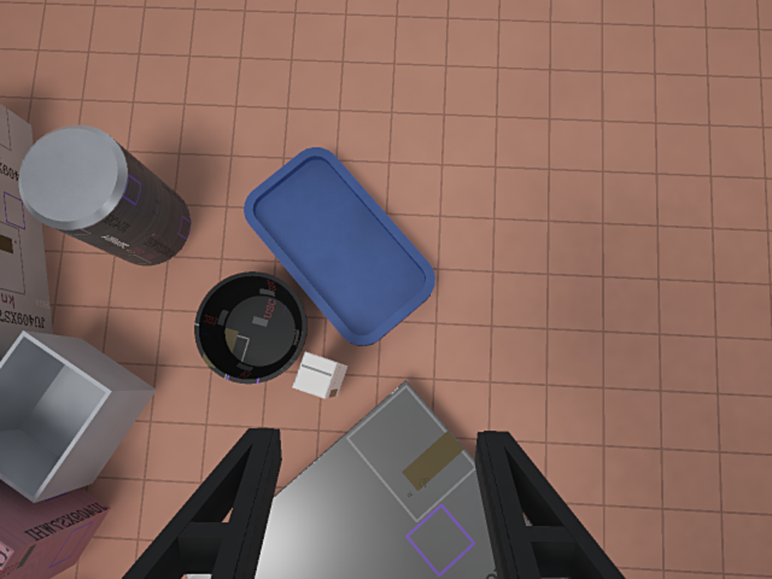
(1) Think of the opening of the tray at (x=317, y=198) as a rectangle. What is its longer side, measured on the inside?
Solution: ~137 mm
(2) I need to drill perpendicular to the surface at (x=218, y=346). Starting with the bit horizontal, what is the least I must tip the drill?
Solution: ~25 degrees
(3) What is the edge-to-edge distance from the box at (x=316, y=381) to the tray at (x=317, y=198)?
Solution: ~17 mm
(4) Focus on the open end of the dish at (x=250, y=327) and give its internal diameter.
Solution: ~75 mm
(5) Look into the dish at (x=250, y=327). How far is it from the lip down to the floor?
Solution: ~31 mm
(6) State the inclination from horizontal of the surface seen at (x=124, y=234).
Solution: ~90 degrees
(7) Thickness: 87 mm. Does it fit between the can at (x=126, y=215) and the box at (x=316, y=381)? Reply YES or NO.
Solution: YES
